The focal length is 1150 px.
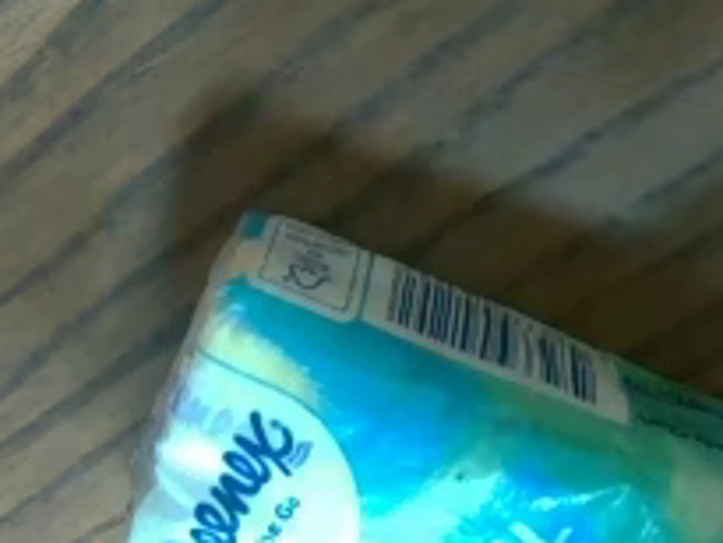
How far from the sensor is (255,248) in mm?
133

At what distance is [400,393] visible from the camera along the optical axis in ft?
0.41

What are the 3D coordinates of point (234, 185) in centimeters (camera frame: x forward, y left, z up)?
(14.4, 1.6, 1.1)

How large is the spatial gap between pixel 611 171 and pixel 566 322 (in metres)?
0.02

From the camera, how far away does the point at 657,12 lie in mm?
132

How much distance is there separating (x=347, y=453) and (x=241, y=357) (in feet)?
0.05

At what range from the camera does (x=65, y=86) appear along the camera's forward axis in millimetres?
141

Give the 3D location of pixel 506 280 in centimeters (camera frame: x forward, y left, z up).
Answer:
(14.7, -1.8, -0.1)

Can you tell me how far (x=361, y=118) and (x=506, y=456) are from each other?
0.04 meters

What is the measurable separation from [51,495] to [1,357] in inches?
0.91

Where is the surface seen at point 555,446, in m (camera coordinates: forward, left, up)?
(0.127, -0.021, -0.019)

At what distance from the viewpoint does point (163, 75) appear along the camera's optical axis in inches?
5.48

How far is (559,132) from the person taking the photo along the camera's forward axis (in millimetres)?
139

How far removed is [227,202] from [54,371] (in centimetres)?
3.7

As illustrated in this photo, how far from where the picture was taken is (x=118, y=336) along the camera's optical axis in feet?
0.51

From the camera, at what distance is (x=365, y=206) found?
0.14 metres

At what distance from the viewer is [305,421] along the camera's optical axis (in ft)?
0.41

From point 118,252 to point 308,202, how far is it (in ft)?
0.09
